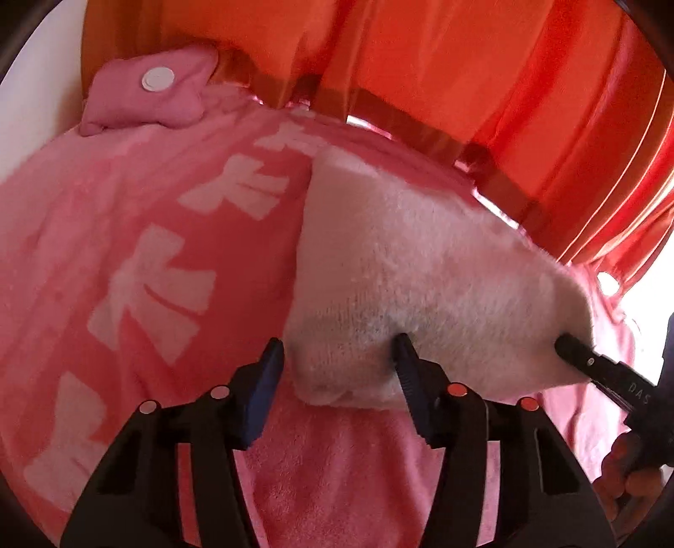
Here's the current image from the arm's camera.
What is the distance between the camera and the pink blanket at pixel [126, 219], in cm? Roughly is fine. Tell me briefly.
Maybe 17 cm.

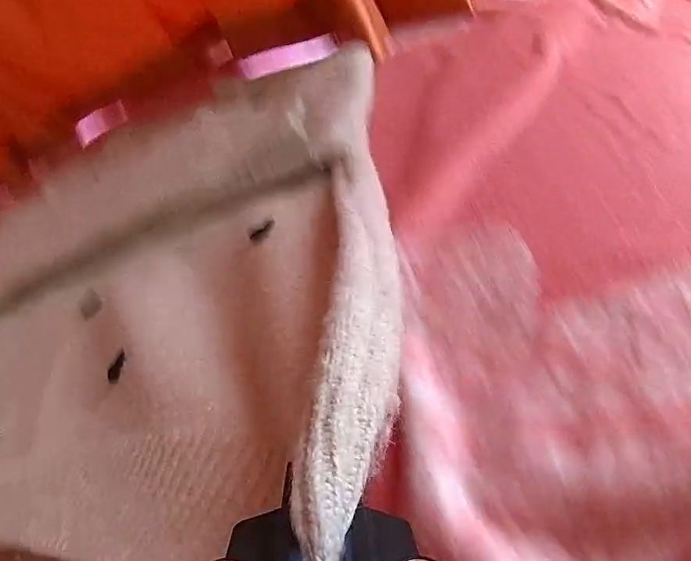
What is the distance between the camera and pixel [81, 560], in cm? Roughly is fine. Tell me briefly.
Maybe 18 cm.

